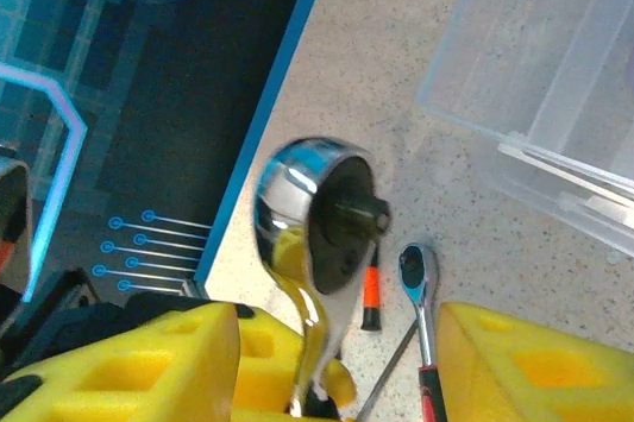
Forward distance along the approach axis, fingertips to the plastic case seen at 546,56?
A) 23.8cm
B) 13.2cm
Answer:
A) 23.8cm
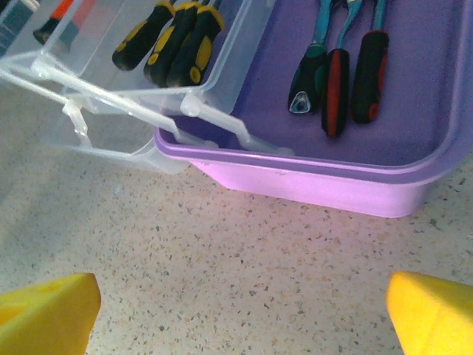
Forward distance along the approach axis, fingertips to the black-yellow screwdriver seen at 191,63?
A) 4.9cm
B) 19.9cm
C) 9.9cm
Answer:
C) 9.9cm
